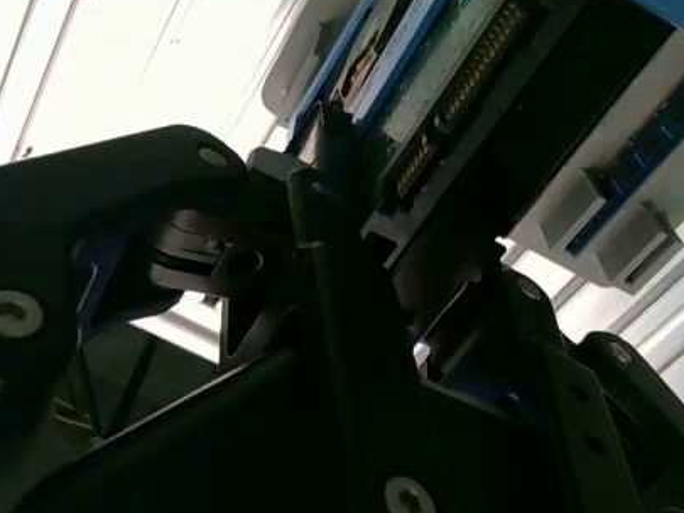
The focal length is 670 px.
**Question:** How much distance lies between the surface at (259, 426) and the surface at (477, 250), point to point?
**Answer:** about 2.4 inches

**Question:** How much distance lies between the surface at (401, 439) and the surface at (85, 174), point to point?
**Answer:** about 2.2 inches

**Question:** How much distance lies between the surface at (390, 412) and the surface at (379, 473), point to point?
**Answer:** about 0.4 inches

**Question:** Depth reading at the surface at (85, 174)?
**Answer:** about 3.6 inches

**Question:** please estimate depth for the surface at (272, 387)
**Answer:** about 3.2 inches

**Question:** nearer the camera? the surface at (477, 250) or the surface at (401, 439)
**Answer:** the surface at (401, 439)

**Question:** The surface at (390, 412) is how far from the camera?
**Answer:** about 3.0 inches

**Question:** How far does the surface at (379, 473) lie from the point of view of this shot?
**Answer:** about 2.7 inches

